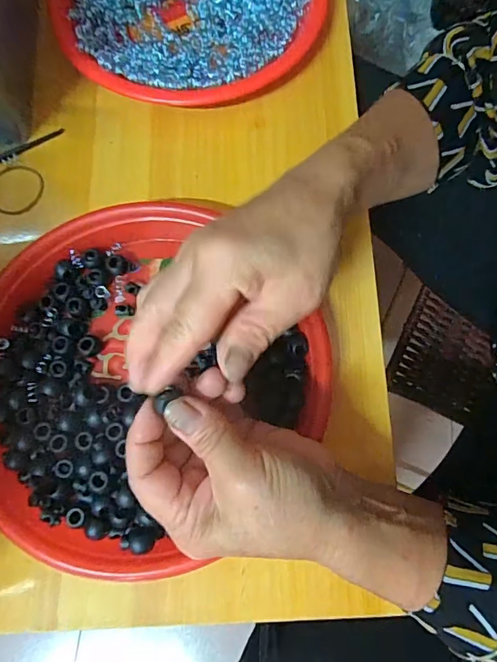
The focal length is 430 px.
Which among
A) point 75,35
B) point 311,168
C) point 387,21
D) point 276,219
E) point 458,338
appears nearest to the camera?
point 276,219

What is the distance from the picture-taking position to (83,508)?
28.1 centimetres

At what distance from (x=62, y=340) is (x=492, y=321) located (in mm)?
443

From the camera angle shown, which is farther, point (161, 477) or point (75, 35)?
point (75, 35)

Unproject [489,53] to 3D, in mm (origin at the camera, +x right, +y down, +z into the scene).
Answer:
(157, -179, 266)

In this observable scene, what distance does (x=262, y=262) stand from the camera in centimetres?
19.1

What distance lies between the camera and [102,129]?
361mm

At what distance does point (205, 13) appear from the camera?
374mm

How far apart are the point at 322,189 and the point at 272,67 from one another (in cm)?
19.5

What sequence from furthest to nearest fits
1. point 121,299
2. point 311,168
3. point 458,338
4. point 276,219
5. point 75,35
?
1. point 458,338
2. point 75,35
3. point 121,299
4. point 311,168
5. point 276,219

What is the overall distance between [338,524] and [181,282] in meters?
0.14

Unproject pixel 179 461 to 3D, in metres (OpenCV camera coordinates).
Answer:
(-0.035, 0.069, 0.231)

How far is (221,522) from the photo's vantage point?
0.662ft

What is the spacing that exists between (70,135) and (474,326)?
17.76 inches

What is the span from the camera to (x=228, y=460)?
0.661 feet

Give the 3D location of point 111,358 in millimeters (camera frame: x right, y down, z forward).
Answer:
(-95, 20, 312)

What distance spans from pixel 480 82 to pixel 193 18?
9.86 inches

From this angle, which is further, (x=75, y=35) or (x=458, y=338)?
(x=458, y=338)

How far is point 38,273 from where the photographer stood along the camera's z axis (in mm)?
315

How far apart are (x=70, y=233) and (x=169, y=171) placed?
0.11 metres

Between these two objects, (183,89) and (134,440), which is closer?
(134,440)

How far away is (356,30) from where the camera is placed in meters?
0.81

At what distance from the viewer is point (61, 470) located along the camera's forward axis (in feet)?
0.93
